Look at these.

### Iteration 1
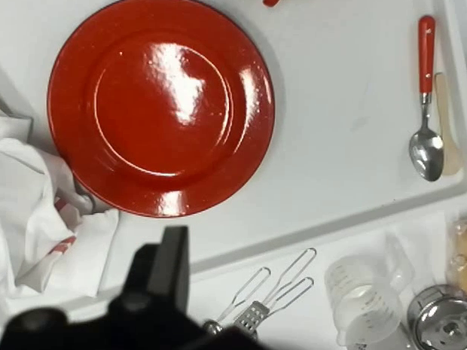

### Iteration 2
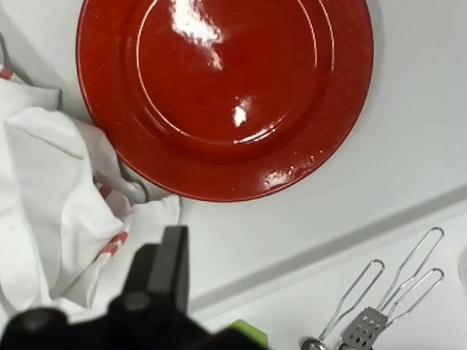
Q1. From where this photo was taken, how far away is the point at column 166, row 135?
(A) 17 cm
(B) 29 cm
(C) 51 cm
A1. (C) 51 cm

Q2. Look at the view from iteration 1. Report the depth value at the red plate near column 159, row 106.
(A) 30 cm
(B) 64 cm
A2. (B) 64 cm

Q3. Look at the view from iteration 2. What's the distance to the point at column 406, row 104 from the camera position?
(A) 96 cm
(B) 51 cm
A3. (B) 51 cm

